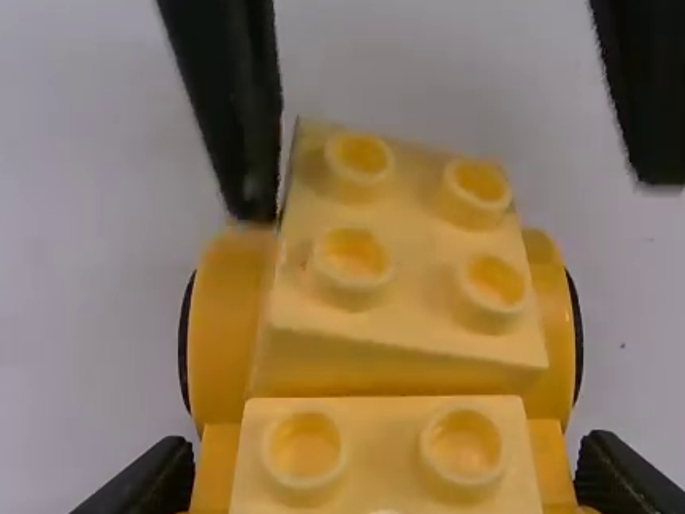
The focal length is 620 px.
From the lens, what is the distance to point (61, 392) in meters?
0.118

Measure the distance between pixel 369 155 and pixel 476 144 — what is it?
0.083m

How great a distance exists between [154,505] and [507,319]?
0.157ft

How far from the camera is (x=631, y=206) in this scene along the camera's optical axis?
0.479 ft

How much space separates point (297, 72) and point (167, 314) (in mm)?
88

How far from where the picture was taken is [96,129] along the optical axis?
16.7 cm

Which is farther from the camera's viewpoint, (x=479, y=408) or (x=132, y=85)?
(x=132, y=85)

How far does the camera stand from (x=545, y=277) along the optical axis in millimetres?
87

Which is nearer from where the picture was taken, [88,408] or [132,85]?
[88,408]

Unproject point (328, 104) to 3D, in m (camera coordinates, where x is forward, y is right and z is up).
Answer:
(0.173, -0.004, 0.043)

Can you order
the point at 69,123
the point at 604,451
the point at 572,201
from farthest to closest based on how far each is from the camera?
the point at 69,123 > the point at 572,201 > the point at 604,451

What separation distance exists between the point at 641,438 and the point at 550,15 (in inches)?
5.93

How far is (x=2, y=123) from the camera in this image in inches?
6.69

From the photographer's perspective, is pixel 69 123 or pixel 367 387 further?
pixel 69 123

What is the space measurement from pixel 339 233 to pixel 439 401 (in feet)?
0.076

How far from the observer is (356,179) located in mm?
81

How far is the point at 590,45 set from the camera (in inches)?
7.57

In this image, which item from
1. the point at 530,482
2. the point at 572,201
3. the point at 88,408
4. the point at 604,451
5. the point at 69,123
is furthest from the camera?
the point at 69,123

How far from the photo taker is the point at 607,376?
11.7 centimetres

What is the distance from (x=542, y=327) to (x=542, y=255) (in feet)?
0.041

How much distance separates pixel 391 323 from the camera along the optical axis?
71 millimetres

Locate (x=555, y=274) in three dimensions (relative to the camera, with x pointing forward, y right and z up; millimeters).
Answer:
(88, 31, -3)

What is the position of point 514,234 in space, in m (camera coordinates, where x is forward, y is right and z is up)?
(0.083, 0.023, 0.003)
